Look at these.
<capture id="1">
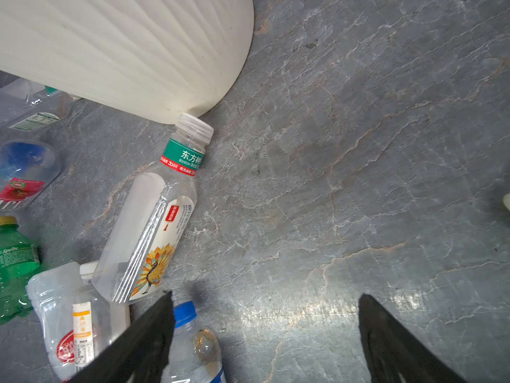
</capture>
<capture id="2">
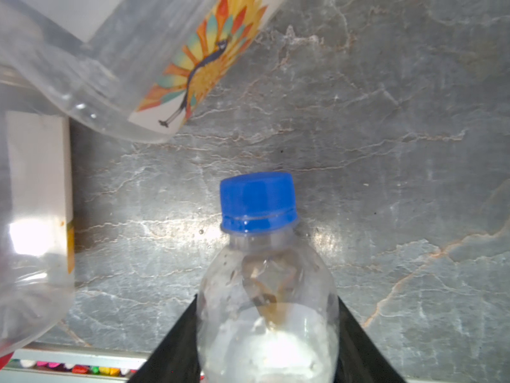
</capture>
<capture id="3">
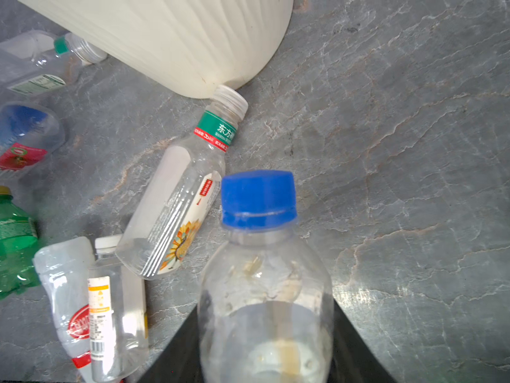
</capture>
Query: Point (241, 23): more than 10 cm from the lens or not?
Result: yes
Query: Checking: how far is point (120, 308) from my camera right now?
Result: The camera is 26.3 cm from point (120, 308).
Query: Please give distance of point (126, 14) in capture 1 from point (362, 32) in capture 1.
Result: Around 21.1 cm.
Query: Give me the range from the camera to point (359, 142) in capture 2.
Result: The depth is 12.1 cm.
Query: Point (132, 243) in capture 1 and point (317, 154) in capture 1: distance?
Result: approx 21.2 cm
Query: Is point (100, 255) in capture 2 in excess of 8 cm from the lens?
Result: yes
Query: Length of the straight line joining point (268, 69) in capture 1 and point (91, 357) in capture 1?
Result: Straight line: 37.8 cm.
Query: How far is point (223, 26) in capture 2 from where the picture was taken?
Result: I'd say 7.3 cm.
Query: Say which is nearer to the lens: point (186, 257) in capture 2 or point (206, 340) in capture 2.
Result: point (206, 340) in capture 2
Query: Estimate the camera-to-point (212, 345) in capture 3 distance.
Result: Estimated at 8.2 cm.
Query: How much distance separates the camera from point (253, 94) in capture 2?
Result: Maybe 12.1 cm.
